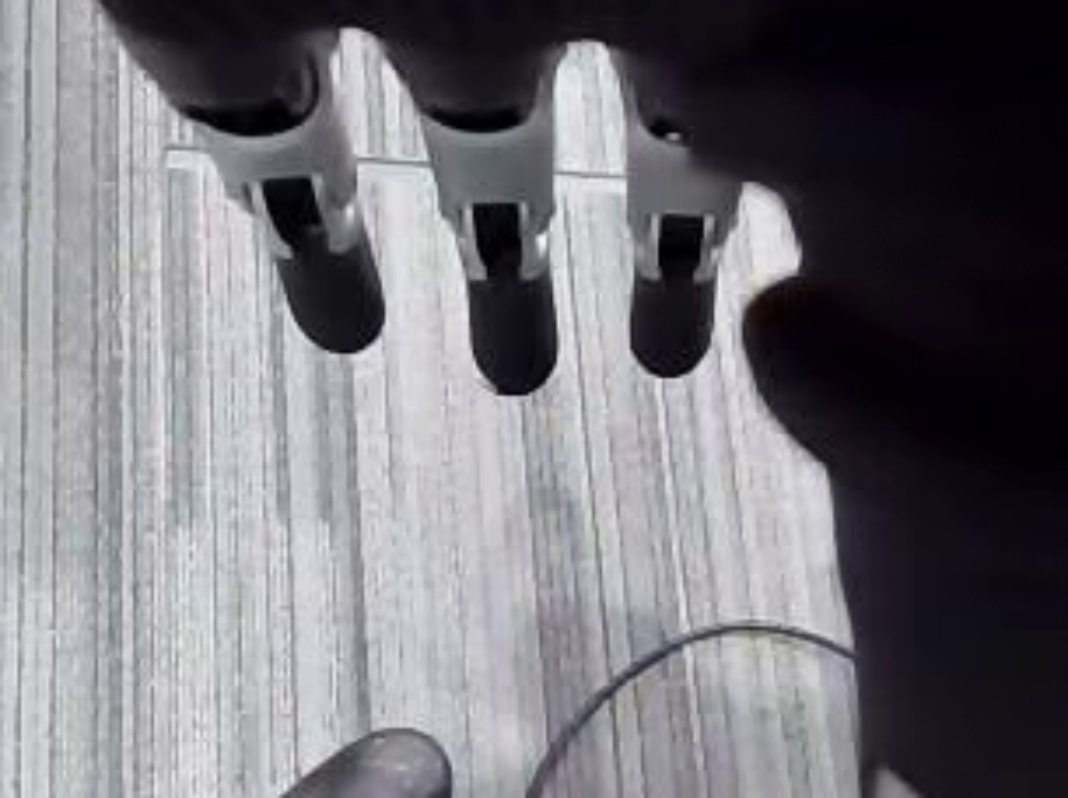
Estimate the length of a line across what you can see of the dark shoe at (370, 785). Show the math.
True span ≈ 8.5 cm
Edges: (292, 785), (449, 785)
Span in pixels = 449 − 292 = 157 px
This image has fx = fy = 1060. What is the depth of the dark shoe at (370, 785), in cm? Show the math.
Depth = focal length × true span / span in pixels = 1060 × 8.5 / 157 = 57.4 cm
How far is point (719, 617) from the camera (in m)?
0.674
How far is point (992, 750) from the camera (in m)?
0.066
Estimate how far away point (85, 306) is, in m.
0.621
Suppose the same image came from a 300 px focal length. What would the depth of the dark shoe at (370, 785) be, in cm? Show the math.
Depth = focal length × true span / span in pixels = 300 × 8.5 / 157 = 16.2 cm
